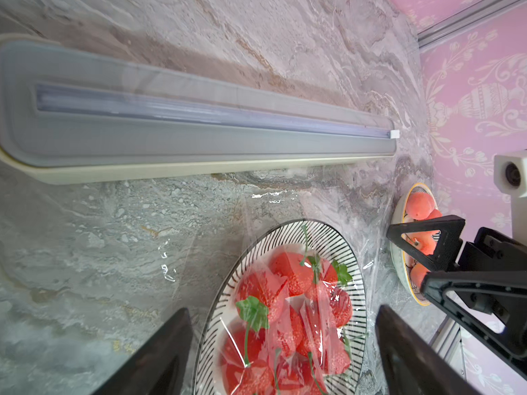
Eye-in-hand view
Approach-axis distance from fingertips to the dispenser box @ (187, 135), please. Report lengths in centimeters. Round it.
Estimated 7 cm.
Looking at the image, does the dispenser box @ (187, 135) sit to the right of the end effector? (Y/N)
N
